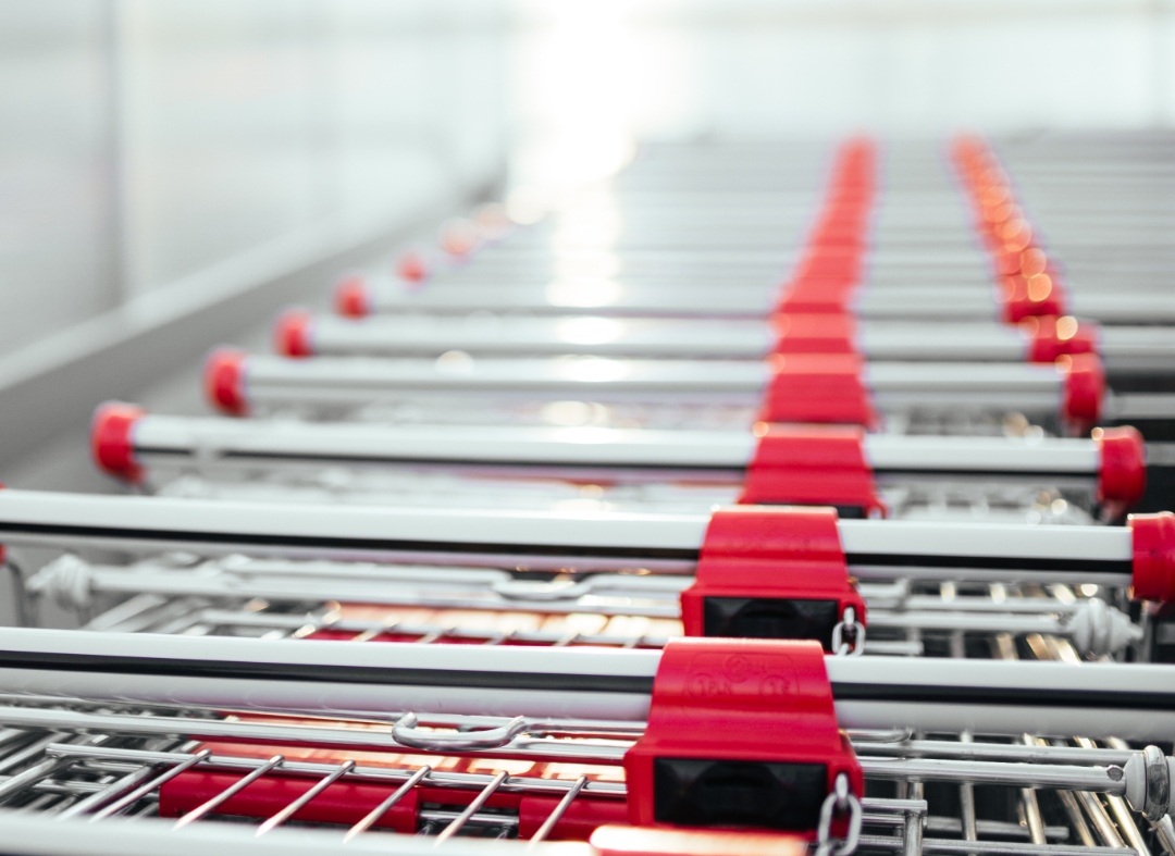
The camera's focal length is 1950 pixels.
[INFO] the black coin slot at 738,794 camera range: 67.8 cm
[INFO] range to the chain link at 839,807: 67.7 cm
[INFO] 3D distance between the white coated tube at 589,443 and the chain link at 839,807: 33.0 cm
